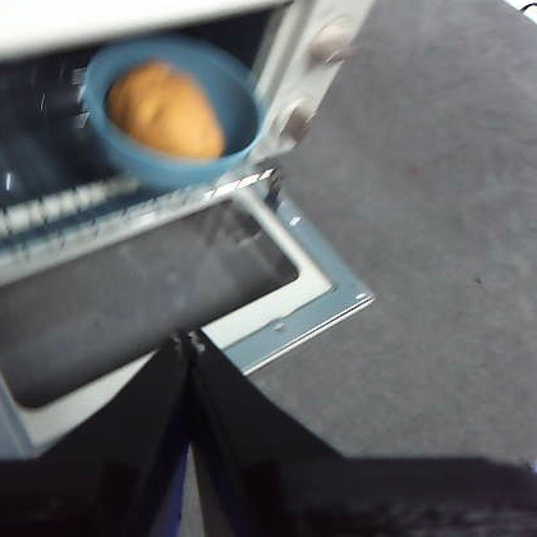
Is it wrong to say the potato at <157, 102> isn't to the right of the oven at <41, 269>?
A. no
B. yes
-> B
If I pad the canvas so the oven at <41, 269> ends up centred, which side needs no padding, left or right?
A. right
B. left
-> A
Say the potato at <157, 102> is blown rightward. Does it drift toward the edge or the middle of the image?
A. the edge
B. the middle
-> B
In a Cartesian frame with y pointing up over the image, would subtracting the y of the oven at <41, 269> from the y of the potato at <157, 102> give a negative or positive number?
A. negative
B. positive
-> B
